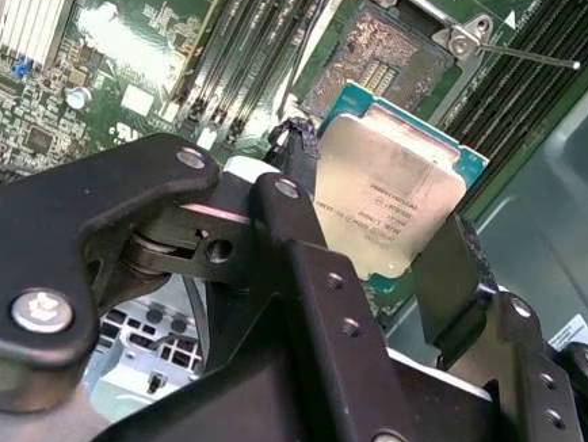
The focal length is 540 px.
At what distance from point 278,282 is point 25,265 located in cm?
3.8

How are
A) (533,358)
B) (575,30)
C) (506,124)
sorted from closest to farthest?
(533,358)
(575,30)
(506,124)

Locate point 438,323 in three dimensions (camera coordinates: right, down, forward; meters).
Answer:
(0.038, 0.027, 0.136)

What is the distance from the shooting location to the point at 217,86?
0.26 m

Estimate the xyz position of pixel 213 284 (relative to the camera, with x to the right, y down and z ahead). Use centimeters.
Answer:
(-1.7, 1.3, 11.3)

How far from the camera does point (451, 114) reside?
26.4 cm

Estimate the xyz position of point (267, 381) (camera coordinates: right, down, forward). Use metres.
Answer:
(-0.004, 0.022, 0.075)

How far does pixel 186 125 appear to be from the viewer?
26.6 cm

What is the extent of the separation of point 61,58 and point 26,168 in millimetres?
64

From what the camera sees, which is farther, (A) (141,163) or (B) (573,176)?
(B) (573,176)

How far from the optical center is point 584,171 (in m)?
0.23

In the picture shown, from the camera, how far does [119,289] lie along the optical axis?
0.336 ft

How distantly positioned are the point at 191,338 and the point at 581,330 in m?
0.23

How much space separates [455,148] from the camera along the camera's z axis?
14.8 centimetres

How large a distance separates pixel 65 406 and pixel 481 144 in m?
0.24

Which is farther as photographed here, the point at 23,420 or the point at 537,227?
the point at 537,227

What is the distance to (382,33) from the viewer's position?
24.6 cm

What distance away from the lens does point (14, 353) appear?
0.06 meters

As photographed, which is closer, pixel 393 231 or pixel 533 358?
pixel 533 358

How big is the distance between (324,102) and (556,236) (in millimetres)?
125

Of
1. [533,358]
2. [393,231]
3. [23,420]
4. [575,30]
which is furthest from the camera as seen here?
[575,30]

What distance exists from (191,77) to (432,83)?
115 millimetres

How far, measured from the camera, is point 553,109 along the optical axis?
25.9 centimetres
